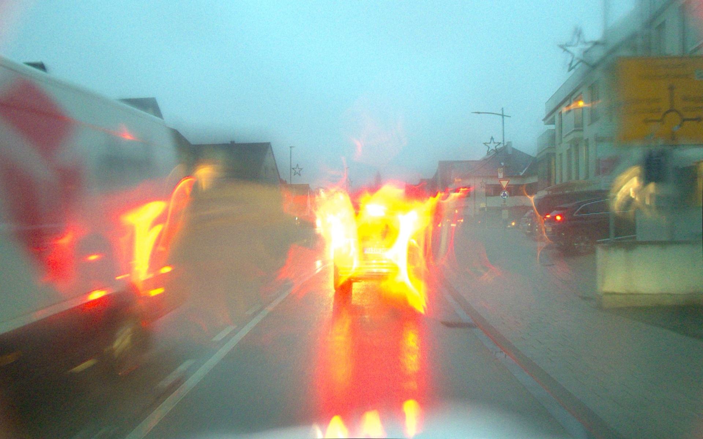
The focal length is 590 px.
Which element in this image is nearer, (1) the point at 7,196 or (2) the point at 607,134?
(1) the point at 7,196

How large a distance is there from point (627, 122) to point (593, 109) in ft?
1.88

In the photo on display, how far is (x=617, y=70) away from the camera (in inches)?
397

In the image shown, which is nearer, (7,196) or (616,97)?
(7,196)

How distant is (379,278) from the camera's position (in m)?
11.3

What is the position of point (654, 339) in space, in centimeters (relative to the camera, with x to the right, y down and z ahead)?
(350, 138, 695)

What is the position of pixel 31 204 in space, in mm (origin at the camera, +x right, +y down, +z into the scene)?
(-2179, -71, 3957)

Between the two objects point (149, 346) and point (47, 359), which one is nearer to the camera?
point (47, 359)

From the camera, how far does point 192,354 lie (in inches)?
261

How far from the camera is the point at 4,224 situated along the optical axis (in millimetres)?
3614

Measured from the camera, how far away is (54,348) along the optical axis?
4026mm

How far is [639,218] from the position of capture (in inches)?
684

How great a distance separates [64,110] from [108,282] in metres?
1.38

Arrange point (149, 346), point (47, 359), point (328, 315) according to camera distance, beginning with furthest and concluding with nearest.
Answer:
point (328, 315)
point (149, 346)
point (47, 359)

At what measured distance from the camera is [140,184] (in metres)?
5.83

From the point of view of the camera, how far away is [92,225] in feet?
15.8

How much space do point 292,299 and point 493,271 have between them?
696cm

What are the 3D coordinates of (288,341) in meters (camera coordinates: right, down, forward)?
(-0.85, 1.48, 7.34)

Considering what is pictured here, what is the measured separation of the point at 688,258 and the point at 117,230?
27.9 feet

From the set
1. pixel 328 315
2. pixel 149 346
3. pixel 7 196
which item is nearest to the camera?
pixel 7 196

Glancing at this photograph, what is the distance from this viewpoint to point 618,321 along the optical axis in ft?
26.6

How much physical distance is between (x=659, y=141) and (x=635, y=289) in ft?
8.16

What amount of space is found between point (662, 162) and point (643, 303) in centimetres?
1856
